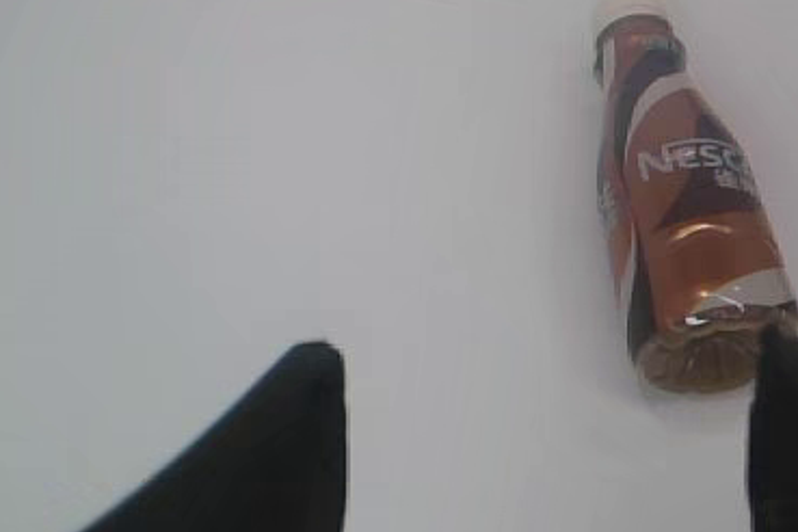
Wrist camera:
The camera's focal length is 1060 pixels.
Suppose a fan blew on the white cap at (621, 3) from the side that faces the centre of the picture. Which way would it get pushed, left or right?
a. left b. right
b

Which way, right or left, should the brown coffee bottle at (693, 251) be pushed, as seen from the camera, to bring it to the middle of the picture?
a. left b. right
a

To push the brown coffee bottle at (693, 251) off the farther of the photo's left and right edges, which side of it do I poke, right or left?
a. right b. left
a

